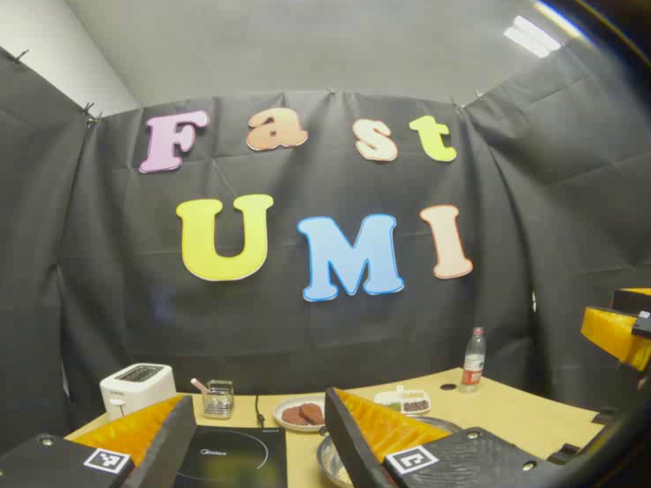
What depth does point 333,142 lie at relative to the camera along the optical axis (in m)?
1.17

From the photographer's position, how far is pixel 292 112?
1202 millimetres

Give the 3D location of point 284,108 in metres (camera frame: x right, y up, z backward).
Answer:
(-0.160, 0.737, -1.201)

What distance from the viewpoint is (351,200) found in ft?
3.63

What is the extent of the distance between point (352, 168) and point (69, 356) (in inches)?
58.56

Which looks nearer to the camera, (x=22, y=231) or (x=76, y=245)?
(x=22, y=231)

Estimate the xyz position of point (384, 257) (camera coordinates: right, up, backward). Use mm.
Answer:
(228, -57, -1071)

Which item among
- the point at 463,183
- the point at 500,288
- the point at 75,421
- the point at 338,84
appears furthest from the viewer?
the point at 338,84

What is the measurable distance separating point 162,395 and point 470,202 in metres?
1.45

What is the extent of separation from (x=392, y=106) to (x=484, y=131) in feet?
1.72

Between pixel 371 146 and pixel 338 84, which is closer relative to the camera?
pixel 371 146

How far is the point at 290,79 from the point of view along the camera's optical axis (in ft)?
7.64

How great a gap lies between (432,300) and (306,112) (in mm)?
1087

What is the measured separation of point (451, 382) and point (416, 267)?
524 mm

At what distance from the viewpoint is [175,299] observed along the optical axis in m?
0.88

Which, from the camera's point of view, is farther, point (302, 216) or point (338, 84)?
point (338, 84)

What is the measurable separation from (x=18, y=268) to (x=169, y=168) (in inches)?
30.47

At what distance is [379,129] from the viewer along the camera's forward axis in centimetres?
123.7

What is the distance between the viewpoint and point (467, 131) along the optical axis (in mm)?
1279

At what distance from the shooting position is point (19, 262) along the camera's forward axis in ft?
1.76

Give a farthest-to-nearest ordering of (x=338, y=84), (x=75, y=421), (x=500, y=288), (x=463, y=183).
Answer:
(x=338, y=84)
(x=463, y=183)
(x=500, y=288)
(x=75, y=421)

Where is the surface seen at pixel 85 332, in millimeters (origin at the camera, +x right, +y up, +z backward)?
(-898, -393, -741)

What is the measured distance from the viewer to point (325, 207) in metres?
1.08
